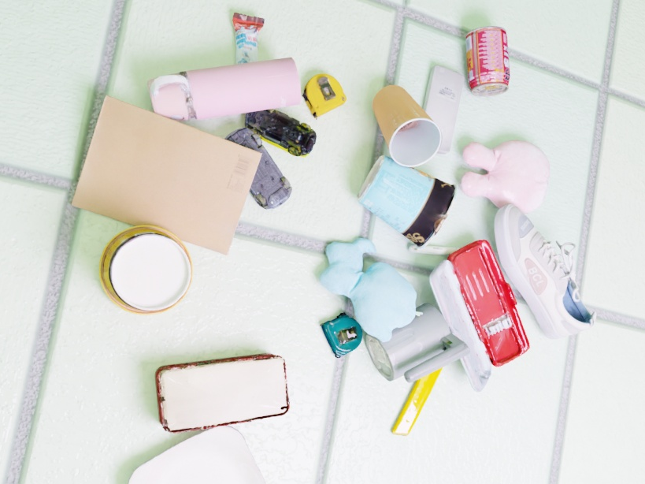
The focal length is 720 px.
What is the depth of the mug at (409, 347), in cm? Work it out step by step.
Edge pixels: (374, 366), (449, 328)
True span across the line of sight: about 12.1 cm
Apparent span = sqrt((449 - 374)^2 + (366 - 328)^2) = 84 px
Depth = focal length * true span / apparent span = 720 * 12.1 / 84 = 103.7 cm
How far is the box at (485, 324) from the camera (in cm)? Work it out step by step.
Edge pixels: (456, 250), (502, 365)
True span across the line of sight: about 19.1 cm
Apparent span = sqrt((502 - 456)^2 + (365 - 250)^2) = 124 px
Depth = focal length * true span / apparent span = 720 * 19.1 / 124 = 110.9 cm
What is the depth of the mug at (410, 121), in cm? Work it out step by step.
Edge pixels: (375, 94), (430, 159)
True span across the line of sight: about 12.4 cm
Apparent span = sqrt((430 - 375)^2 + (159 - 94)^2) = 85 px
Depth = focal length * true span / apparent span = 720 * 12.4 / 85 = 105.0 cm
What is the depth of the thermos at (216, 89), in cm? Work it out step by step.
Edge pixels: (151, 102), (300, 81)
True span across the line of sight: about 20.3 cm
Apparent span = sqrt((300 - 151)^2 + (102 - 81)^2) = 150 px
Depth = focal length * true span / apparent span = 720 * 20.3 / 150 = 97.4 cm
